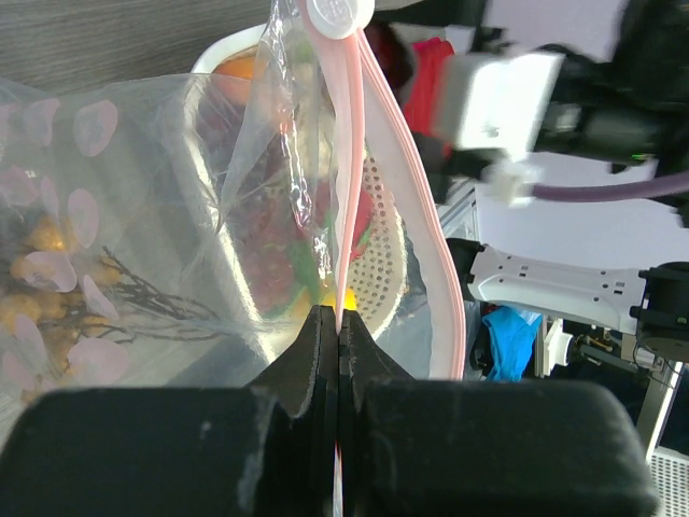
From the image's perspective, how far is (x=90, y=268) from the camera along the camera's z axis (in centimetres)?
34.8

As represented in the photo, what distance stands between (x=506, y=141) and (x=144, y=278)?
0.31 meters

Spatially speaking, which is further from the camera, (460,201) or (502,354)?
(502,354)

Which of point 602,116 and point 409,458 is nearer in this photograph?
point 409,458

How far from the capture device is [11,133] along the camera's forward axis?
0.972ft

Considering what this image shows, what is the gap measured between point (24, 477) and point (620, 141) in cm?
31.2

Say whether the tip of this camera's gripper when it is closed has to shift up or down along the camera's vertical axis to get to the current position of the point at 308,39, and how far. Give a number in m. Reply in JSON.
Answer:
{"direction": "up", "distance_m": 0.083}

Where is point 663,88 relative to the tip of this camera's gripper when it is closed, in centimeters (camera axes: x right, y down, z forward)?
(17.2, -10.9, 7.2)

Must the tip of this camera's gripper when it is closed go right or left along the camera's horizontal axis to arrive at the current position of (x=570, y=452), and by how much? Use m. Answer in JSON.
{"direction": "right", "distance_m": 0.020}

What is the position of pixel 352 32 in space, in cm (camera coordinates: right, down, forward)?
(0.2, -6.4, 11.7)

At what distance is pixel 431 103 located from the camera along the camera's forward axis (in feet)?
2.08

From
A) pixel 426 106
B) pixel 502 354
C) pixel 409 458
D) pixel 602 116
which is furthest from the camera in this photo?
pixel 502 354

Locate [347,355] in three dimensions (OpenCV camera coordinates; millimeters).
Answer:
(0, 22, 96)

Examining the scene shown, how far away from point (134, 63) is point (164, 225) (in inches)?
5.33

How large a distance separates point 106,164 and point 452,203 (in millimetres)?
629

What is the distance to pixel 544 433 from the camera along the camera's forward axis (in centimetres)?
3.2

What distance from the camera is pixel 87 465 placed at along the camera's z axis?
3.1cm

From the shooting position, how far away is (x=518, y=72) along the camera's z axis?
8.48 inches

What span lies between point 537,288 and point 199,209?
0.40m

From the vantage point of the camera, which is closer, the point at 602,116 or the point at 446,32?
the point at 602,116

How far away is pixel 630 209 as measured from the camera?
28.91 inches

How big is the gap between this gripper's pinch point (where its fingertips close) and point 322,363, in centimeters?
5.7

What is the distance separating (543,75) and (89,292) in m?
0.37

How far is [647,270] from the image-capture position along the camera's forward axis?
46.4 cm

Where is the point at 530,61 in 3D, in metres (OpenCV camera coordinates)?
(0.098, -0.105, 0.222)

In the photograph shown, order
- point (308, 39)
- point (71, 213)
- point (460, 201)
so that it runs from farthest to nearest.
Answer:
point (460, 201) → point (71, 213) → point (308, 39)

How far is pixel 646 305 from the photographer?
456 mm
